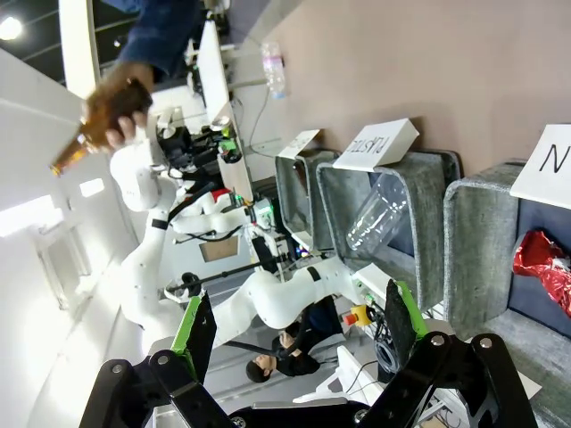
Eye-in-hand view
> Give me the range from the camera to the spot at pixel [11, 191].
1.77m
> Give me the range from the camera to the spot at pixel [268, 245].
2.11m
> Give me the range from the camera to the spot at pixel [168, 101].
4.94m
